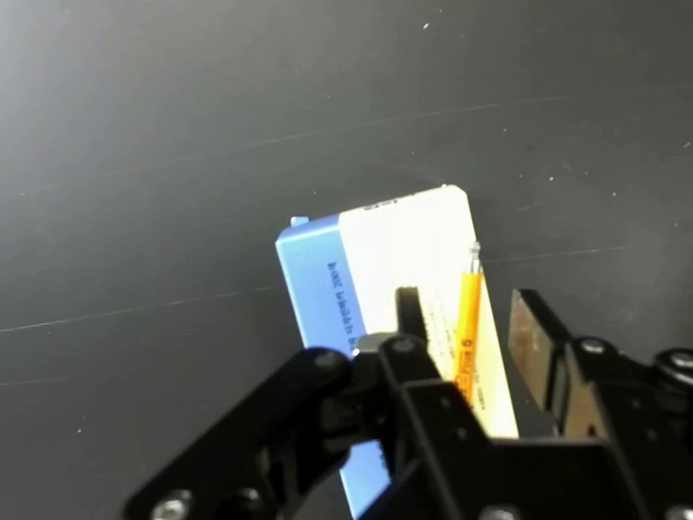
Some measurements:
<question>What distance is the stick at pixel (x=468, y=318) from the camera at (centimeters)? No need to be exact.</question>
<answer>20 cm</answer>
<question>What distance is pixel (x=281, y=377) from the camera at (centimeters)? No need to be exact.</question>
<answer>11 cm</answer>
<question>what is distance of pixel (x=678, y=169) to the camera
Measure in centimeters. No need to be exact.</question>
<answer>23 cm</answer>
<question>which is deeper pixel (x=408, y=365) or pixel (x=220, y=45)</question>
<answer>pixel (x=220, y=45)</answer>
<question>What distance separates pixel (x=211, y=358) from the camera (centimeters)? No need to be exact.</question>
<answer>25 cm</answer>
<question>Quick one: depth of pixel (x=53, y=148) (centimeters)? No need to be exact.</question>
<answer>24 cm</answer>
